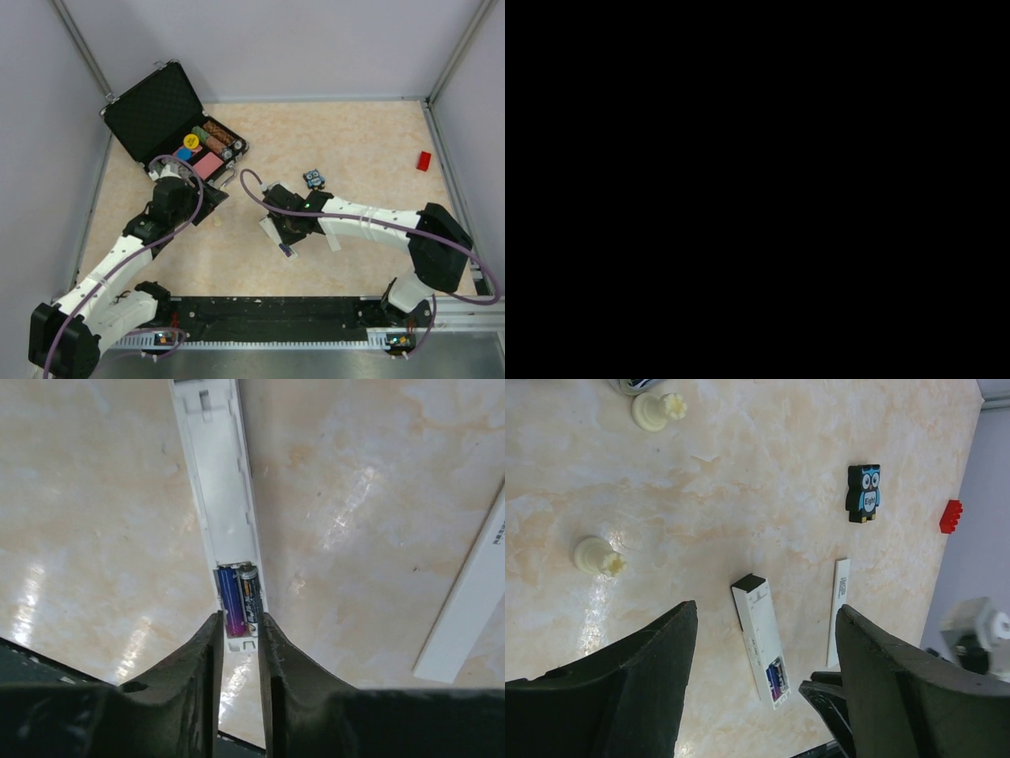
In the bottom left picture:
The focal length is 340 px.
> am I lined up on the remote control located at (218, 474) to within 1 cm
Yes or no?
No.
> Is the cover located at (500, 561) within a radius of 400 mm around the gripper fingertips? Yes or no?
Yes.
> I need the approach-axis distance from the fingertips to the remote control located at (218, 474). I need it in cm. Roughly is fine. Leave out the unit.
6
